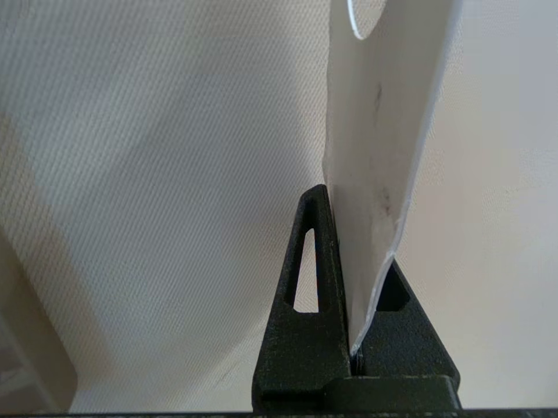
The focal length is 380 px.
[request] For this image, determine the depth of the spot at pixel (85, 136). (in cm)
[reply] Roughly 13.0 centimetres from the viewpoint.
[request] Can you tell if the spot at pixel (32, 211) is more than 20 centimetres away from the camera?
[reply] no
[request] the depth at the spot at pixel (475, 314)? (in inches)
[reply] Roughly 12.2 inches.
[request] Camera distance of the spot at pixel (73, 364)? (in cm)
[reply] Roughly 16.6 centimetres from the viewpoint.
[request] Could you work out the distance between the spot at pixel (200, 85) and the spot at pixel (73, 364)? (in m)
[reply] Approximately 0.131 metres.
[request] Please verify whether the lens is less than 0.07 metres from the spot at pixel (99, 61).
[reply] no
